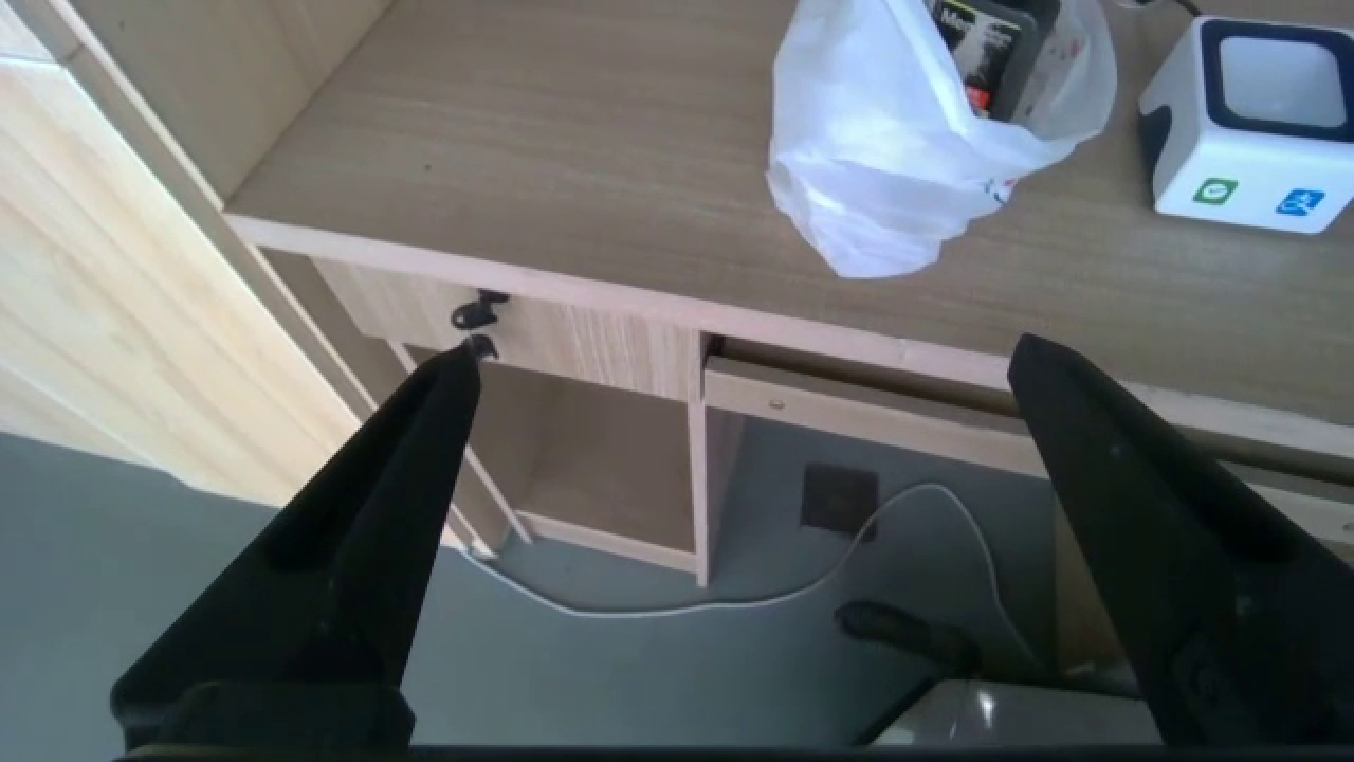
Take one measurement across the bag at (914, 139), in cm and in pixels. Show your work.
True size ≈ 16.3 cm
Edges: (771, 139), (1084, 139)
Size in the image = 1084 − 771 = 313 px
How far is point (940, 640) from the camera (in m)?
0.921
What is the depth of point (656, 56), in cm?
51.0
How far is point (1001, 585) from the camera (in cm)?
97.0
